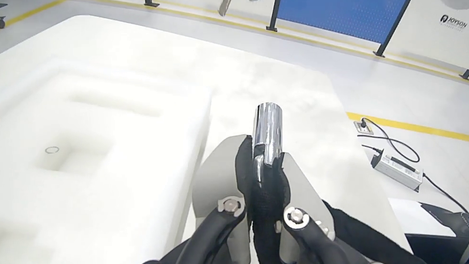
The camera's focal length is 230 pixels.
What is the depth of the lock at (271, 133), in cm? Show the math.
True size ≈ 1.7 cm
Edges: (253, 134), (282, 133)
Size in the image = √((282 - 253)² + (134 - 133)²) = 29 px
Distance from the camera = focal length · true size / size in the image = 230 · 1.7 / 29 = 13.5 cm
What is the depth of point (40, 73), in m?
0.253
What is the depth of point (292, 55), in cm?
230.4
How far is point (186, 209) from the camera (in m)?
0.221
